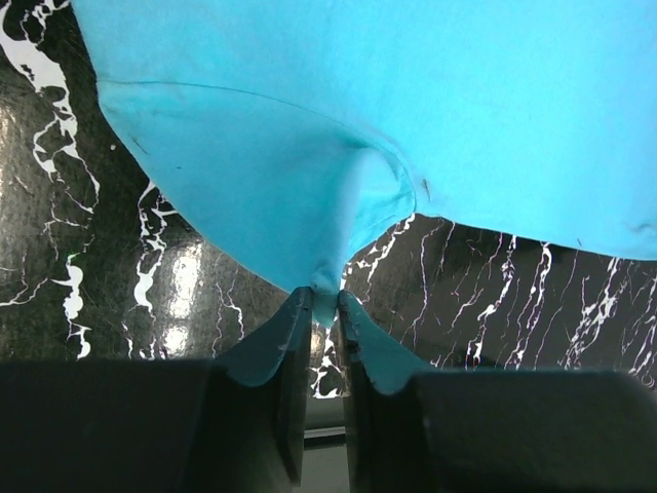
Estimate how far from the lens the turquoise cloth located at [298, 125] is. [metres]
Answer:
0.230
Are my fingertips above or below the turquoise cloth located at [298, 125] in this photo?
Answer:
below
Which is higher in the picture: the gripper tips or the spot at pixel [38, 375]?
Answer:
the gripper tips
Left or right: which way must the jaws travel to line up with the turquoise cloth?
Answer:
left
